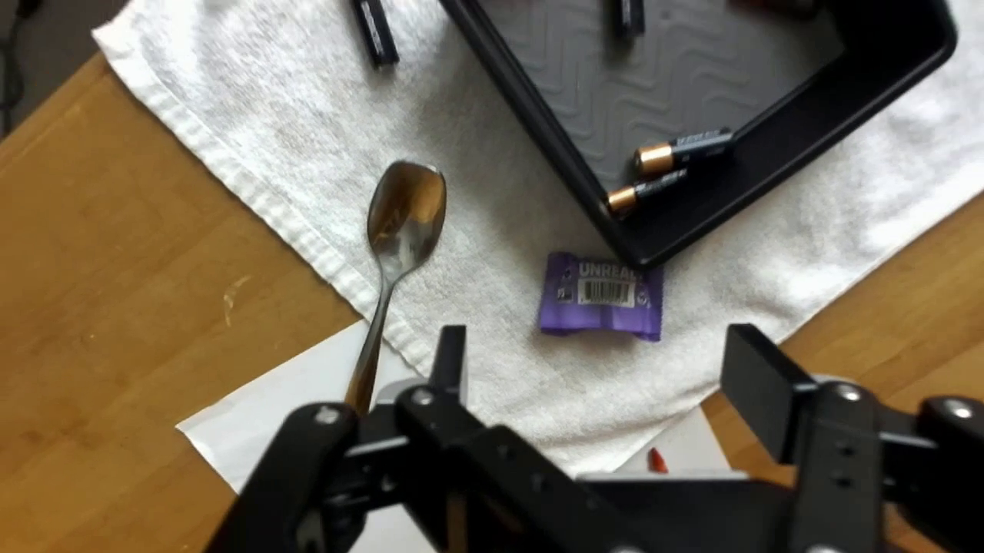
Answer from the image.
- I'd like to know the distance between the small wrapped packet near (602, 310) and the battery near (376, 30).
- roughly 0.185 m
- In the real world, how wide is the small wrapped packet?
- roughly 0.040 m
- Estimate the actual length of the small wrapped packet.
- roughly 0.069 m
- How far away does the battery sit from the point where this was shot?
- roughly 0.263 m
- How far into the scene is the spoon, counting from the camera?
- roughly 0.290 m
